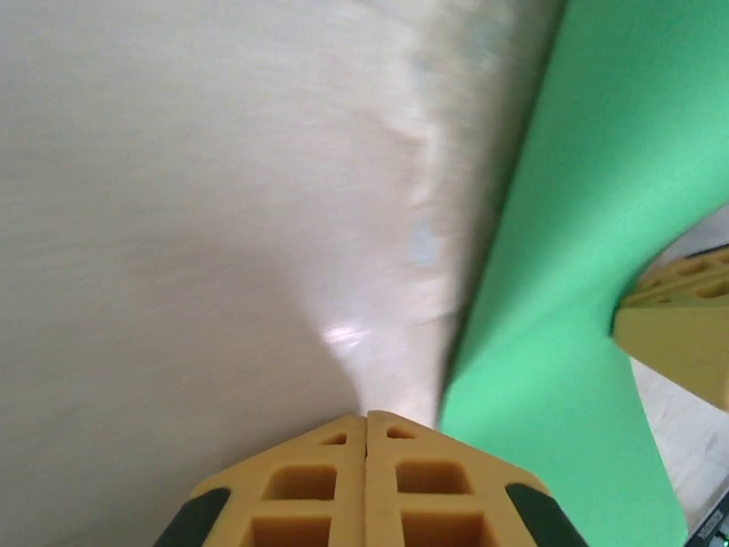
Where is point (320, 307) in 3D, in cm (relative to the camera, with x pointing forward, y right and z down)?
(7.9, -0.7, 0.6)

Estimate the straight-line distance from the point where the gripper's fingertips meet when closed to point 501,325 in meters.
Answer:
0.039

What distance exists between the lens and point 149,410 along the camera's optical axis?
67 mm

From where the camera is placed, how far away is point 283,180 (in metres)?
0.068

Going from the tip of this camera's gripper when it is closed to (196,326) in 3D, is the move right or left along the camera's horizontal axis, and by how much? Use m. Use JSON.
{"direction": "left", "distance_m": 0.026}

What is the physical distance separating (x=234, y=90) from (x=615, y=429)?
0.181 meters

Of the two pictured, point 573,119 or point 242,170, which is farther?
point 573,119

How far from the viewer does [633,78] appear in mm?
83

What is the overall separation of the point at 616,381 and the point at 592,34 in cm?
13.0

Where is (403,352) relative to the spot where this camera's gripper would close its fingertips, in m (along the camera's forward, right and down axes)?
(0.002, 0.009, -0.017)

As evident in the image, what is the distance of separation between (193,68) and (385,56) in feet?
0.102

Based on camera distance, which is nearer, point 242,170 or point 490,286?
point 242,170

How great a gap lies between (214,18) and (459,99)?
0.047 meters

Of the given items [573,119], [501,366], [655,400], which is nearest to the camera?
[573,119]

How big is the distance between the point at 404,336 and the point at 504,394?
0.150 feet

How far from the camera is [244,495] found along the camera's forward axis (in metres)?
0.062

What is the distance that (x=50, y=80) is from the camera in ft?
0.160

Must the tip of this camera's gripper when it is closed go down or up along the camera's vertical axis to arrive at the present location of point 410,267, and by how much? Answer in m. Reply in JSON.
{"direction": "up", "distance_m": 0.035}

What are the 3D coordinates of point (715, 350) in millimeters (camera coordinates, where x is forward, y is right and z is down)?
(128, 104, 23)

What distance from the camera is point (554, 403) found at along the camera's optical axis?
14.2 cm

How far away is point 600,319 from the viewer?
14.7 centimetres

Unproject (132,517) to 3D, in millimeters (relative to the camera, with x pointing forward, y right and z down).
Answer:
(71, -36, 40)

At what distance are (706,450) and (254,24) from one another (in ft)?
1.346

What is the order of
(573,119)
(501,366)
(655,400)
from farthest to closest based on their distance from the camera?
(655,400) → (501,366) → (573,119)

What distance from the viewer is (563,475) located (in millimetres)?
150

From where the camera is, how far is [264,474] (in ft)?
0.223

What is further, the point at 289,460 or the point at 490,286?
the point at 490,286
